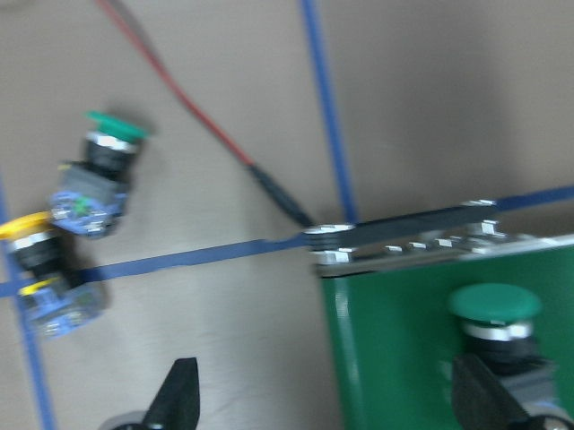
Prompt: How far should the hand move laterally to line up with the green cap at (505, 304)? Round it.
Response: Estimate: 4 inches right.

